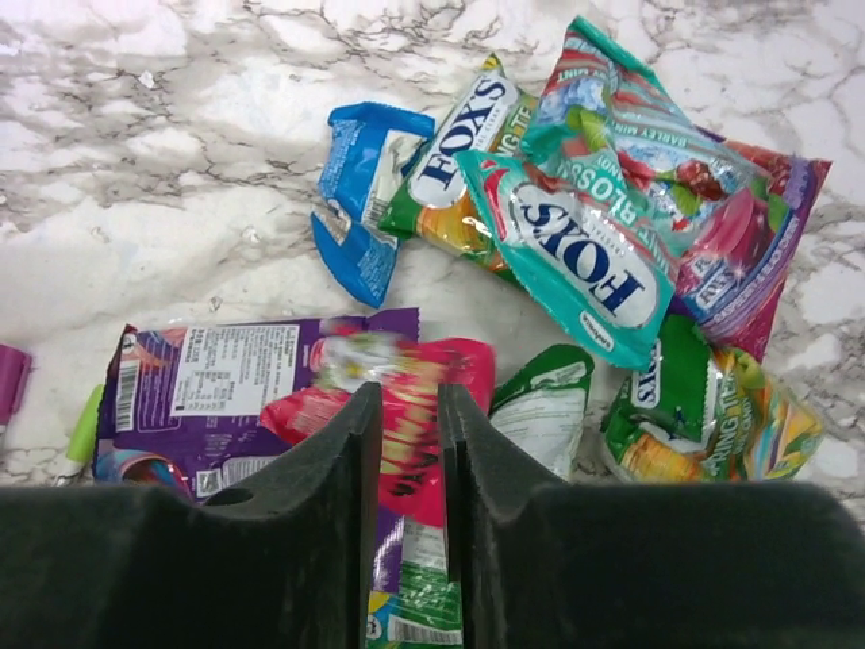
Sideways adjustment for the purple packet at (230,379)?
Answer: 95 mm left
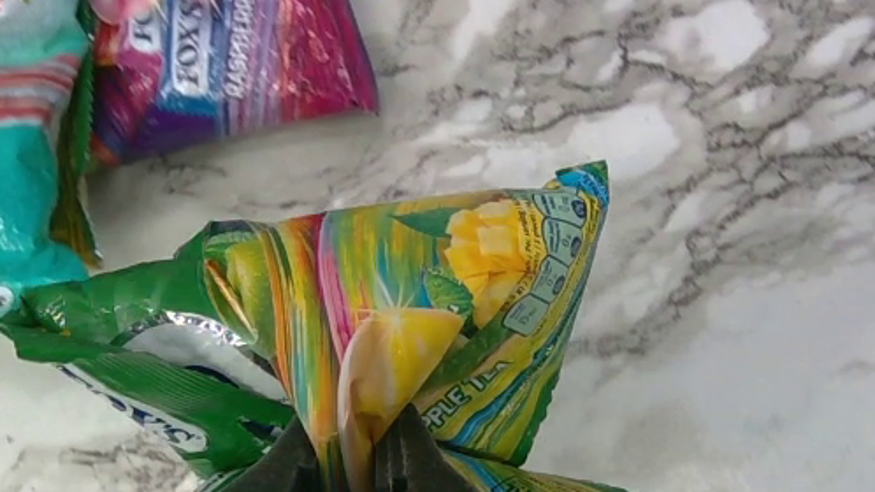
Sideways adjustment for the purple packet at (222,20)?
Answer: 39 mm left
